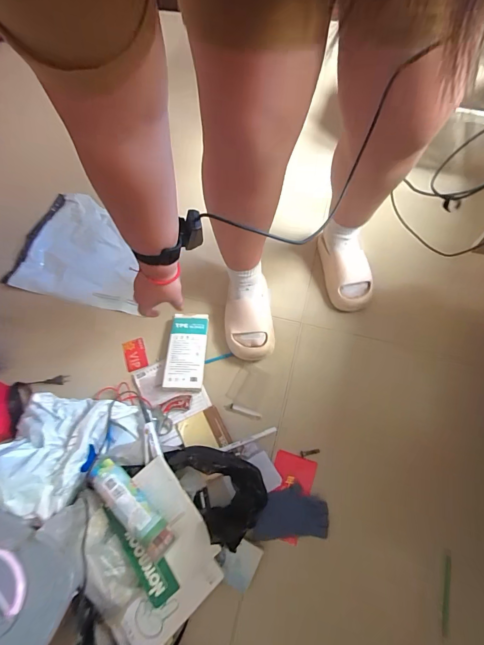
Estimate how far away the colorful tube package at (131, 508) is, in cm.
62.9
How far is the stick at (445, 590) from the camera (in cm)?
63.5
